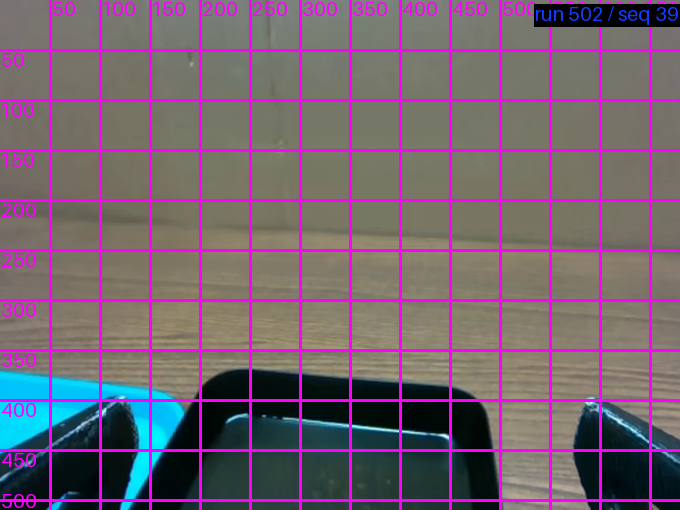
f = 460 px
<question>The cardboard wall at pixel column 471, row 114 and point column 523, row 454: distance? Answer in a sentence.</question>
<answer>I get 384 mm.</answer>
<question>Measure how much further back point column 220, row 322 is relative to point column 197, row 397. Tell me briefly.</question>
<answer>150 mm more distance.</answer>
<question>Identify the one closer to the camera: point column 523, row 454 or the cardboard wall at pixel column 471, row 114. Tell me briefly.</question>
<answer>Point column 523, row 454, by the look of it.</answer>
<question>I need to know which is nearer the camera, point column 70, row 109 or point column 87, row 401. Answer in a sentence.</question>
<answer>It's point column 87, row 401.</answer>
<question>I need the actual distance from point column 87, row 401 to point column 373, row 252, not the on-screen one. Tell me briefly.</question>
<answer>Around 350 mm.</answer>
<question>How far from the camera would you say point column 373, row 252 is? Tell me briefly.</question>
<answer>Maybe 582 mm.</answer>
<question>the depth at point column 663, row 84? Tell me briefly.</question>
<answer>Looks like 492 mm.</answer>
